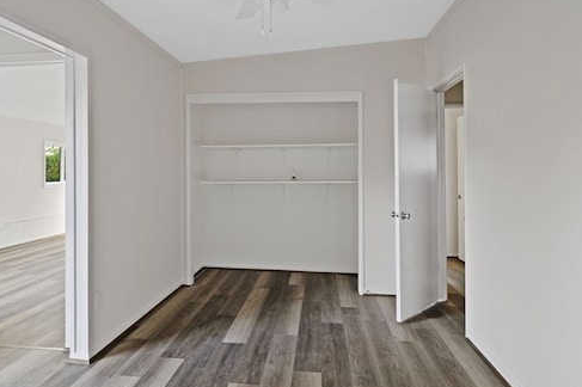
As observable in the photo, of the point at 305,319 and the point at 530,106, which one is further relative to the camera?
the point at 305,319

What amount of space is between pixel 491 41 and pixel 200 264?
3989 millimetres

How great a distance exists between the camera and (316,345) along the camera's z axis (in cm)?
279

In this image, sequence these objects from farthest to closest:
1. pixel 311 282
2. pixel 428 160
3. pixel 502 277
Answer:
pixel 311 282, pixel 428 160, pixel 502 277

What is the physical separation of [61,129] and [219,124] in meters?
4.68

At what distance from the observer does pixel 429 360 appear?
2.61m

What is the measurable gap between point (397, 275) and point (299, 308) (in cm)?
98

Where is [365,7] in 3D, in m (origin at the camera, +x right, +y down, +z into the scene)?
(0.60, -1.51, 2.97)

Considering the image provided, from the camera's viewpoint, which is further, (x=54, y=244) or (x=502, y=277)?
(x=54, y=244)

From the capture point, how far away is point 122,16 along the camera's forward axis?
2841mm

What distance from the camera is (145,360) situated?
2.57 meters

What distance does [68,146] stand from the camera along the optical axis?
2501 millimetres

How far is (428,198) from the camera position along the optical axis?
11.4 ft

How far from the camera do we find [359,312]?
347 cm

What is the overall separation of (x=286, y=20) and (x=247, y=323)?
2.62 m

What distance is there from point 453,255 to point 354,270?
187 centimetres

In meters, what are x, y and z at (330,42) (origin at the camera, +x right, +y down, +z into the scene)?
(0.40, -1.55, 3.75)

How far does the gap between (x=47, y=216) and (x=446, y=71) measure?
24.2 feet

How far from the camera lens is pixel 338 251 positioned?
4.75m

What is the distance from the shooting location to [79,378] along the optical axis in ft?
7.70

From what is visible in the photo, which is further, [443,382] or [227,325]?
[227,325]

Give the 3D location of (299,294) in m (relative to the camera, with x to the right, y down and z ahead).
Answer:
(0.09, 1.06, 3.94)

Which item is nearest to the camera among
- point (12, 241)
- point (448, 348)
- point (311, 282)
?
point (448, 348)
